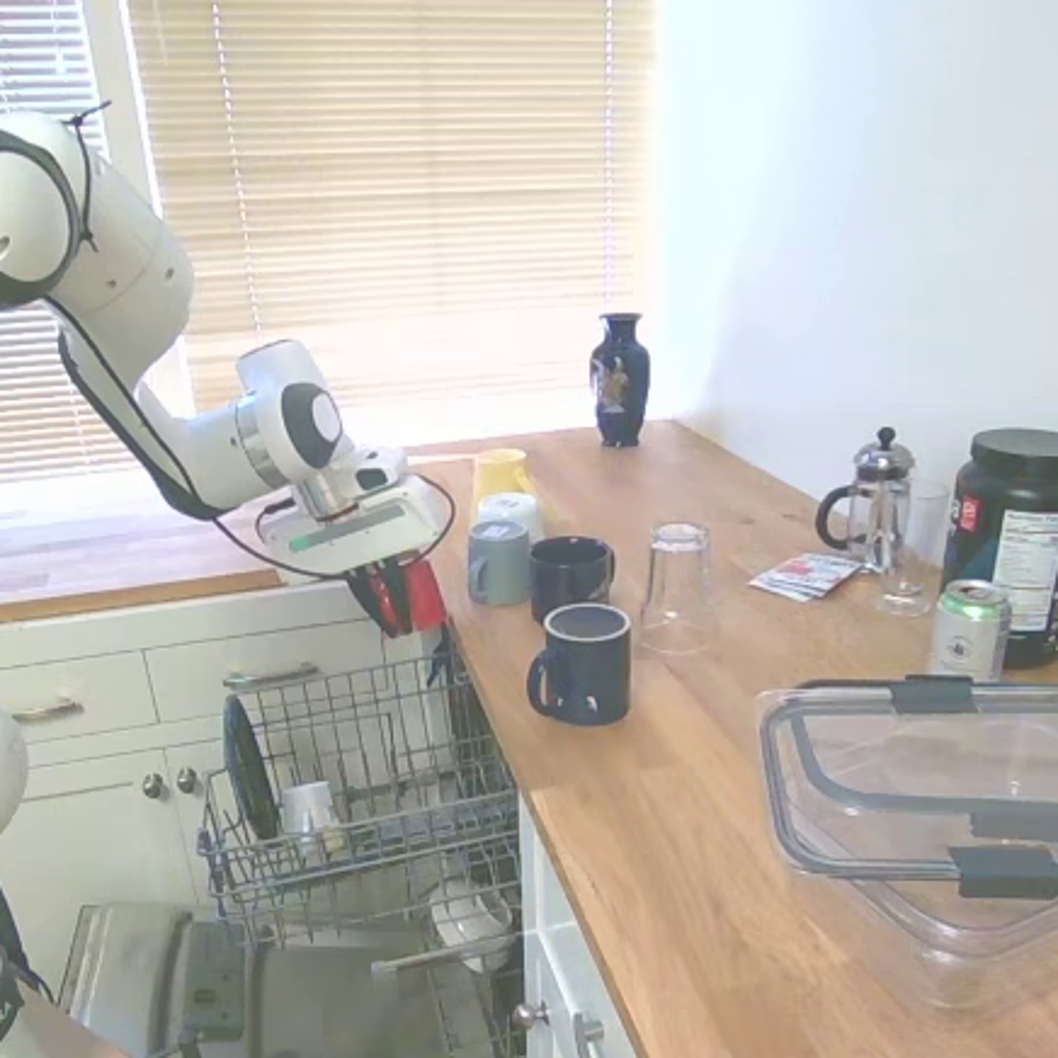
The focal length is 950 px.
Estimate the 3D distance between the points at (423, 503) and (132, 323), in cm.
38.4
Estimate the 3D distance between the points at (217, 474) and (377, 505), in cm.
18.7
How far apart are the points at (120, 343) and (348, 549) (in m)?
0.38
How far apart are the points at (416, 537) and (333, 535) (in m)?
0.09
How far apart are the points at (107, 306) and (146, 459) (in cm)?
21.2
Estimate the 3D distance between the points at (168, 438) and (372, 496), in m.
0.22
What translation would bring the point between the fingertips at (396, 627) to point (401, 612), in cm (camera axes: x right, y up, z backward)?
0.7, 1.7, 1.4
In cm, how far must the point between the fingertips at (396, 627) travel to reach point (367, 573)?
7.4
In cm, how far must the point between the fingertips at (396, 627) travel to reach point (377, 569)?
8.1
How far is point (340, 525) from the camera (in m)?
1.05
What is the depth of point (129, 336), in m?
0.72
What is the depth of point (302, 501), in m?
1.02
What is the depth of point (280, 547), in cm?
106.9
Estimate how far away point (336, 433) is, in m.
0.95
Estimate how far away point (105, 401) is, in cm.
80.7
